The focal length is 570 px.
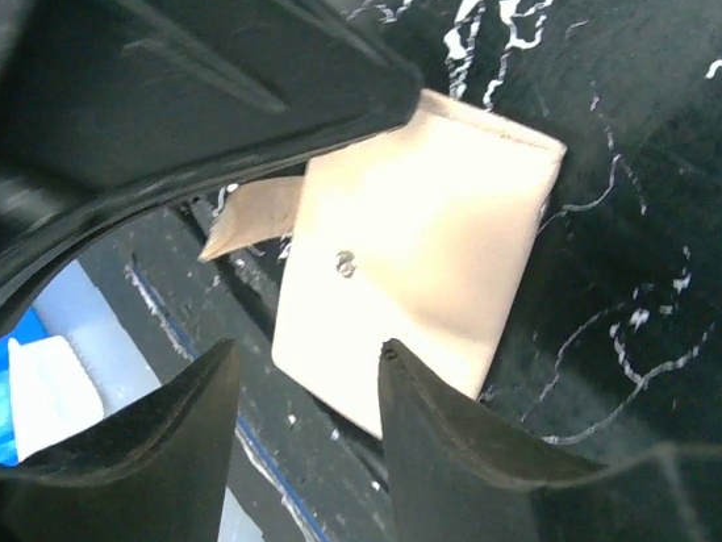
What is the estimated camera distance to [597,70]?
0.445ft

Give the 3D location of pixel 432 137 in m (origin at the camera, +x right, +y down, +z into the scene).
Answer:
(0.019, -0.036, 0.157)

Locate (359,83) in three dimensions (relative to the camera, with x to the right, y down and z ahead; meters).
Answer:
(-0.001, -0.041, 0.125)

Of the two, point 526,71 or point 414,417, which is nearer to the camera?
point 414,417

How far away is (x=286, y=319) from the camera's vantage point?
208mm

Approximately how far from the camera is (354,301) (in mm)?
188

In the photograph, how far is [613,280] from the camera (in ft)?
0.483

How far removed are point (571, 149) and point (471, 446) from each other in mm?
93

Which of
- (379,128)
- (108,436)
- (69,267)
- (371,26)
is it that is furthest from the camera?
(69,267)

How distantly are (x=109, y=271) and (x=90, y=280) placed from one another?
44 mm

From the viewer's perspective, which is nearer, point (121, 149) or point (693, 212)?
point (121, 149)

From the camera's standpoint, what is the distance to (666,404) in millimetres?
147

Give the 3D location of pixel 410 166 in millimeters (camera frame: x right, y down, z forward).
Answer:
(14, -29, 163)

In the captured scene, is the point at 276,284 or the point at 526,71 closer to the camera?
the point at 526,71

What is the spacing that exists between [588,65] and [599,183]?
0.028 meters

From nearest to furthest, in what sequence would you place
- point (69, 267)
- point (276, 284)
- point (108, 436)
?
1. point (108, 436)
2. point (276, 284)
3. point (69, 267)

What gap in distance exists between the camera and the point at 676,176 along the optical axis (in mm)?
131

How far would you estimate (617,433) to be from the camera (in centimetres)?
15.8

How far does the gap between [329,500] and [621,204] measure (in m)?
0.196

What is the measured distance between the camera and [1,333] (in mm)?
141

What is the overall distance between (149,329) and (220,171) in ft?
0.857

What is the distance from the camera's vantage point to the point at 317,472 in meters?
0.271

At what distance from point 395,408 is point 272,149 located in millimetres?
58
